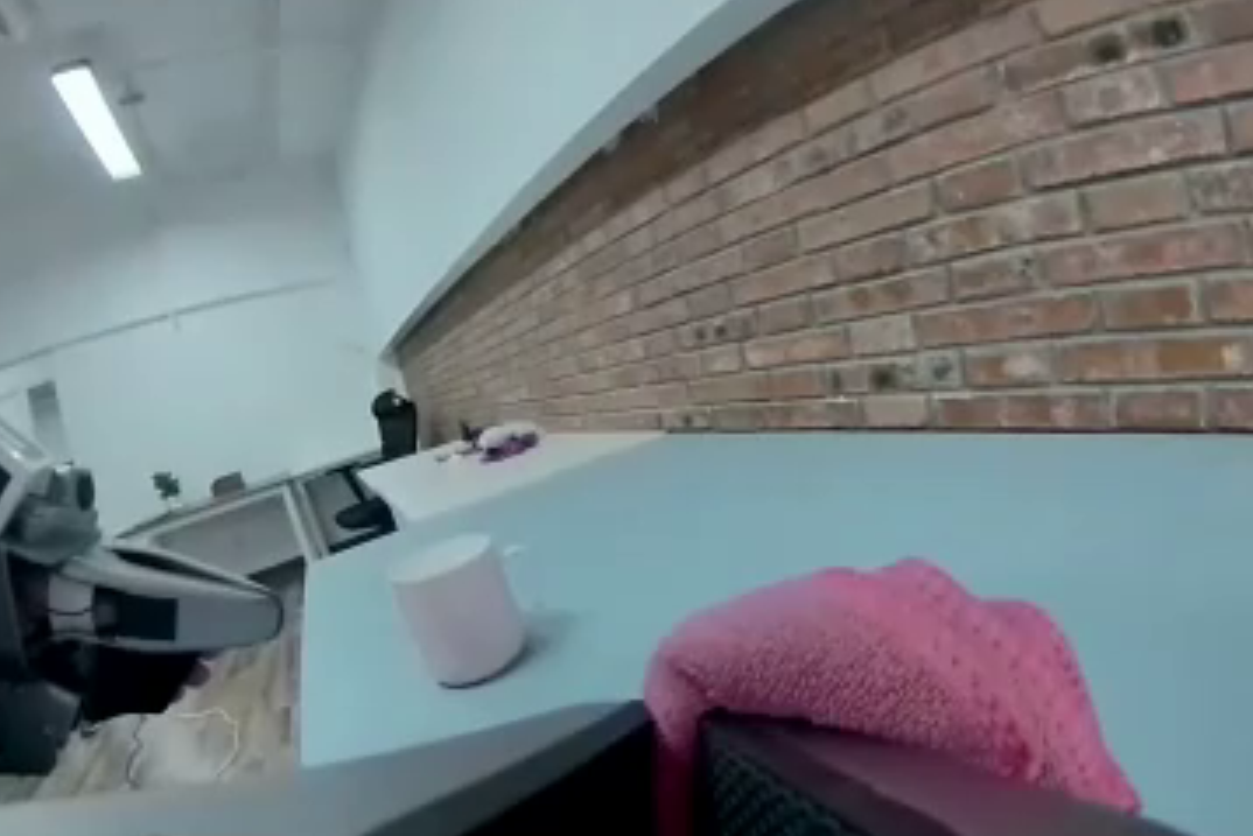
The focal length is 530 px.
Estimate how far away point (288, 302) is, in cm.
325.0
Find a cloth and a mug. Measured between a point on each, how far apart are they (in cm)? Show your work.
Cloth: at (883, 690), depth ≈ 9.0 cm
Mug: at (467, 606), depth ≈ 35.1 cm
Offset in the image plane ≈ 20.0 cm
Depth offset = 35.1 - 9.0 = 26.1 cm
Total distance = √(offset in the image plane² + depth offset²) = √(20.0² + 26.1²) = 32.9 cm
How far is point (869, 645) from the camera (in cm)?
9.1
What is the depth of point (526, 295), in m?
1.646
